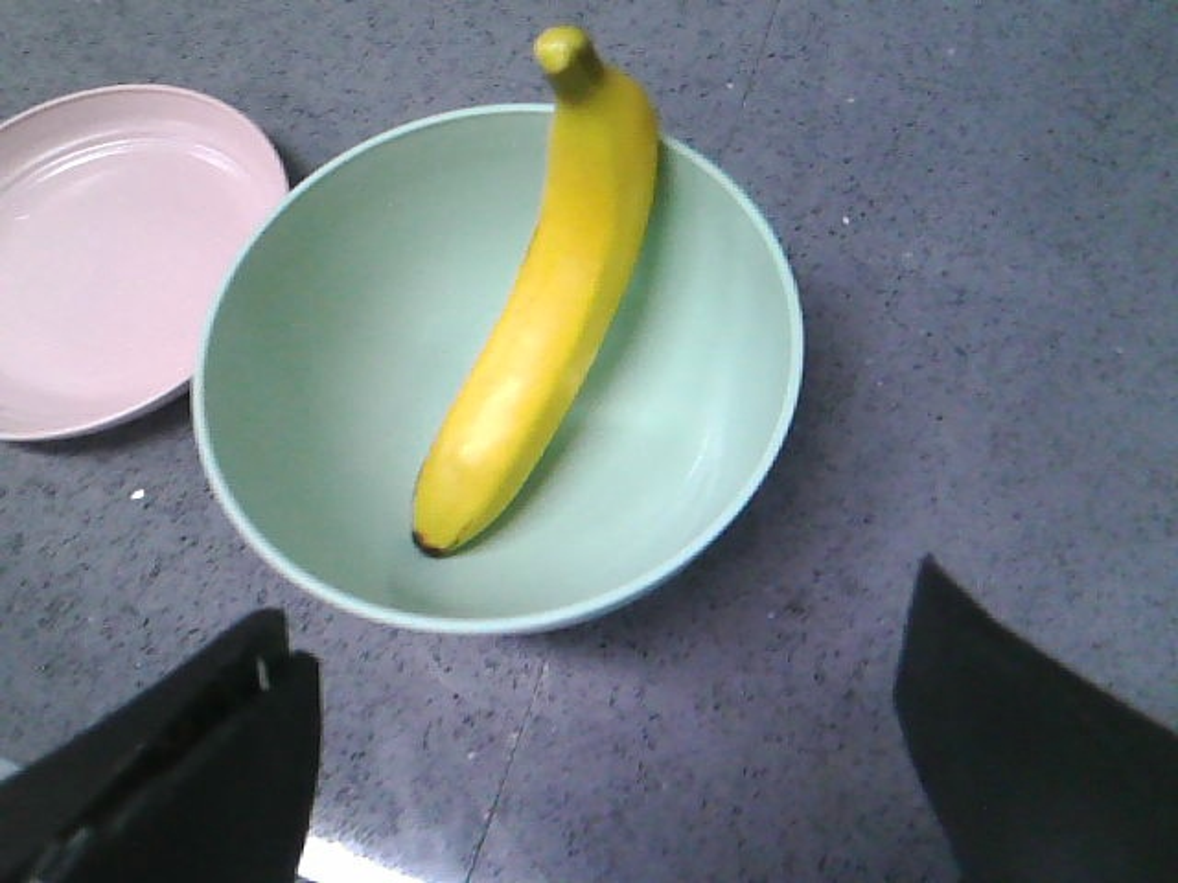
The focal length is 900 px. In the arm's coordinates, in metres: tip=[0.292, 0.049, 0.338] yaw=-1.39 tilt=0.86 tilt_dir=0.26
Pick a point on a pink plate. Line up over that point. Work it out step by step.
Pink plate: at (137, 188)
Going straight down, the gripper lands at: (663, 822)
Gap right in the picture ≈ -0.241 m
Gap up in the picture ≈ 0.288 m
Picture right, in the arm's axes = (cos(yaw), sin(yaw)) = (cos(-1.39), sin(-1.39)) = (0.180, -0.984)
Picture up, in the arm's axes = (-sin(yaw), cos(yaw)) = (0.984, 0.180)
Move = gap right × picture right + gap up × picture up = -0.241 × (0.180, -0.984) + 0.288 × (0.984, 0.180) = (0.240, 0.289) m
Target = tip + move = (0.292, 0.049) + (0.240, 0.289) = (0.532, 0.338) m
Distance to move = √(0.240² + 0.289²) = 0.376 m
Lined up before the move (within 0.02 m)? 0.376 ≥ 0.02, so no
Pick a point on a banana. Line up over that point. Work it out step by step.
Banana: at (525, 378)
Going straight down, the gripper lands at: (663, 822)
Gap right in the picture ≈ -0.039 m
Gap up in the picture ≈ 0.140 m
Picture right, in the arm's axes = (cos(yaw), sin(yaw)) = (cos(-1.39), sin(-1.39)) = (0.180, -0.984)
Picture up, in the arm's axes = (-sin(yaw), cos(yaw)) = (0.984, 0.180)
Move = gap right × picture right + gap up × picture up = -0.039 × (0.180, -0.984) + 0.140 × (0.984, 0.180) = (0.131, 0.064) m
Target = tip + move = (0.292, 0.049) + (0.131, 0.064) = (0.423, 0.113) m
Distance to move = √(0.131² + 0.064²) = 0.146 m
Lined up before the move (within 0.02 m)? 0.146 ≥ 0.02, so no
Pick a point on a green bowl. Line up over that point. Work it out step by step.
Green bowl: at (354, 317)
Going straight down, the gripper lands at: (663, 822)
Gap right in the picture ≈ -0.110 m
Gap up in the picture ≈ 0.179 m
Picture right, in the arm's axes = (cos(yaw), sin(yaw)) = (cos(-1.39), sin(-1.39)) = (0.180, -0.984)
Picture up, in the arm's axes = (-sin(yaw), cos(yaw)) = (0.984, 0.180)
Move = gap right × picture right + gap up × picture up = -0.110 × (0.180, -0.984) + 0.179 × (0.984, 0.180) = (0.156, 0.140) m
Target = tip + move = (0.292, 0.049) + (0.156, 0.140) = (0.448, 0.189) m
Distance to move = √(0.156² + 0.140²) = 0.210 m
Lined up before the move (within 0.02 m)? 0.210 ≥ 0.02, so no
